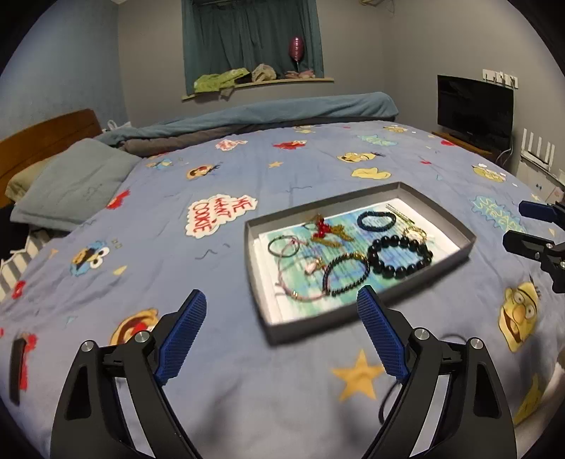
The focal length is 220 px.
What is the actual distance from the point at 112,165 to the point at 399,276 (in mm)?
1119

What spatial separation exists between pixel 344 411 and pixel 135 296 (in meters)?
0.31

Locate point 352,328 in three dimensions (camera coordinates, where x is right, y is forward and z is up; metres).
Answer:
(0.070, 0.194, -0.094)

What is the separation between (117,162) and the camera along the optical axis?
2.568ft

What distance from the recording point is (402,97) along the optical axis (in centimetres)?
169.3

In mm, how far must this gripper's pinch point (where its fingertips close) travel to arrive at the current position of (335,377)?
109

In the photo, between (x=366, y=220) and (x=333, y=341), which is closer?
(x=333, y=341)

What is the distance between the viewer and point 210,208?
1.434ft

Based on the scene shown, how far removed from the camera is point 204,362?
0.18m

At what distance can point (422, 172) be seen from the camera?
47.0 cm

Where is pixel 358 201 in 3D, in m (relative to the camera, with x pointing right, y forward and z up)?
(0.133, 0.359, 0.055)

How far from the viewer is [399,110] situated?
6.013 ft

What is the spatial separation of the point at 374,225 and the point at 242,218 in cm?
23.1

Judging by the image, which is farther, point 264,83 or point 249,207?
point 264,83

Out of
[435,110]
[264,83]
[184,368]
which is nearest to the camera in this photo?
[184,368]

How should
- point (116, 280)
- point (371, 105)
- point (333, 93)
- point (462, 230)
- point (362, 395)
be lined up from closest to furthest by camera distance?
1. point (362, 395)
2. point (462, 230)
3. point (116, 280)
4. point (371, 105)
5. point (333, 93)

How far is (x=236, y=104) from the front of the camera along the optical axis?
1931mm

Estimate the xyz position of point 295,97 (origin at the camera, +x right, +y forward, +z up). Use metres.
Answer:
(0.133, 1.998, 1.452)

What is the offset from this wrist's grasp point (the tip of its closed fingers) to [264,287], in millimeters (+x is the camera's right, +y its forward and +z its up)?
(-22, 128, -30)

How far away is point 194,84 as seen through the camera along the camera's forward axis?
1687 millimetres

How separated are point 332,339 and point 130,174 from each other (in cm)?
96.0

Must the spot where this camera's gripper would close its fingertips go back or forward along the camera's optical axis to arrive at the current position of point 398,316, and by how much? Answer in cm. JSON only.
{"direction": "back", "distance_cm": 5.0}

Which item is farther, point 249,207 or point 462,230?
point 249,207

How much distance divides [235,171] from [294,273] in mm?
440

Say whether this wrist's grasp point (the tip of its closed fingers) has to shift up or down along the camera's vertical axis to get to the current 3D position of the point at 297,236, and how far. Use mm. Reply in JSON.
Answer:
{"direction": "up", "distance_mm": 31}

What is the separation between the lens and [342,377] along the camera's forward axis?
15.8 centimetres

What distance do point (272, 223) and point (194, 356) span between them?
8.83 inches
